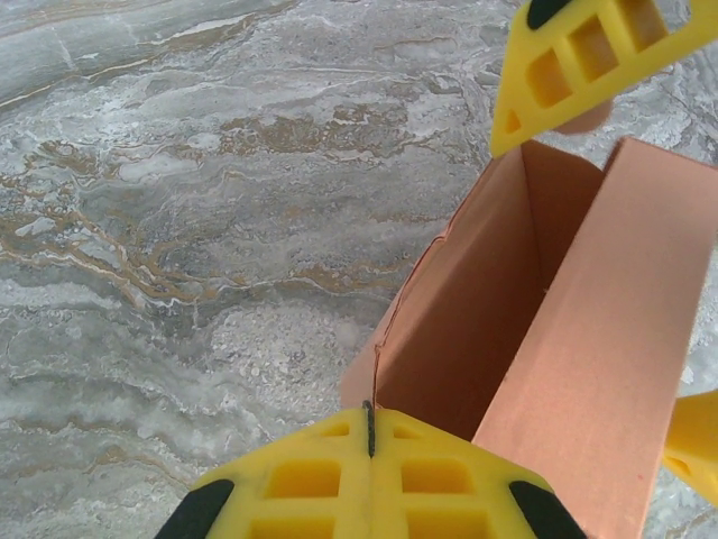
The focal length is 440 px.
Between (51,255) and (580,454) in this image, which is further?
(51,255)

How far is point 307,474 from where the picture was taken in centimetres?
7.1

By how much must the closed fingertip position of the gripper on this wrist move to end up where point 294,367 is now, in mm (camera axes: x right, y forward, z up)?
(-35, 116, -11)

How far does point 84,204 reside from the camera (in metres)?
0.220

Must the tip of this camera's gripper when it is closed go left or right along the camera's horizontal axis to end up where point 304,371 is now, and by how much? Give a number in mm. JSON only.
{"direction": "left", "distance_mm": 30}

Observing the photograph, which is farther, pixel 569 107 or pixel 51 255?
pixel 51 255

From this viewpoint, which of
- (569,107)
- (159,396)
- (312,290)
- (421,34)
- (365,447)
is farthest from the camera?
(421,34)

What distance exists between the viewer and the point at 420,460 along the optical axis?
0.228 ft

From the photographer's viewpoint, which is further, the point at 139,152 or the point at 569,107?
the point at 139,152

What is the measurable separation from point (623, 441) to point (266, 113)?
0.243 meters

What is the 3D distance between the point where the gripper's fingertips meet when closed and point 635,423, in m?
0.066

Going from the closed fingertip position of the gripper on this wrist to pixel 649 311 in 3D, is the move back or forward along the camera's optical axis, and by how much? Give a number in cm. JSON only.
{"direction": "forward", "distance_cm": 3.0}

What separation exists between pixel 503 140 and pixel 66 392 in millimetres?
197

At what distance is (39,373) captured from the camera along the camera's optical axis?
0.186 metres

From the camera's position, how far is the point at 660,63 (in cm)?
7.6

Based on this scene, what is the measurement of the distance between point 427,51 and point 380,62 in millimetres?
41

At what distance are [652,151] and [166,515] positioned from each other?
227 millimetres

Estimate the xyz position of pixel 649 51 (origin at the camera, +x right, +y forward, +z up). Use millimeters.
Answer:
(50, 76, 38)

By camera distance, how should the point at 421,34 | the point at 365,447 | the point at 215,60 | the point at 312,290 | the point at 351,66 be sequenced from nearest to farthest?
the point at 365,447 → the point at 312,290 → the point at 215,60 → the point at 351,66 → the point at 421,34

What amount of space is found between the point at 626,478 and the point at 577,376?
25mm

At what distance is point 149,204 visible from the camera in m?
0.227

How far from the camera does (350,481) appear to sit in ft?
0.206

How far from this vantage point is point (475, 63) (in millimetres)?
325

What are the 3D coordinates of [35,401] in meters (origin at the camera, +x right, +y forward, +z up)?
(-0.137, 0.181, -0.055)

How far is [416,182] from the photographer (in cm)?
26.9

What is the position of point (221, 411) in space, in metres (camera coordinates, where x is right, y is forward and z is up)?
(-0.063, 0.195, -0.063)
